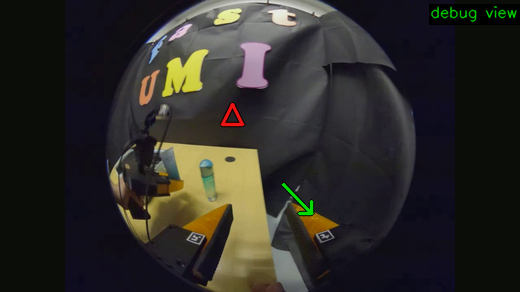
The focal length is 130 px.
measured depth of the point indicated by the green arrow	11.1 cm.
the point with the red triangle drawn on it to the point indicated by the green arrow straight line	73.6 cm.
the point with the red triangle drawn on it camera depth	72.6 cm.
